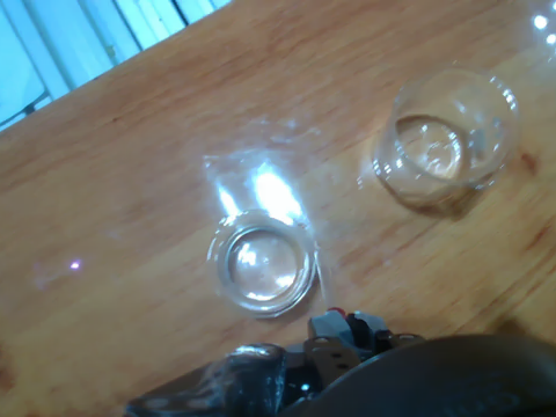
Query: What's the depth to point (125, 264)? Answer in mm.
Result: 430 mm
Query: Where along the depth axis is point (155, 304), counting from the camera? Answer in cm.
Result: 42.5 cm
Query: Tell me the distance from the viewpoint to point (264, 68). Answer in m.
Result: 0.440 m
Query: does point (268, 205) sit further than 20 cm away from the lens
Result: Yes
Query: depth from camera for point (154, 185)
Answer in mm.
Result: 436 mm
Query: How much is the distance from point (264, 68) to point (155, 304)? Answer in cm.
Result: 21.5 cm
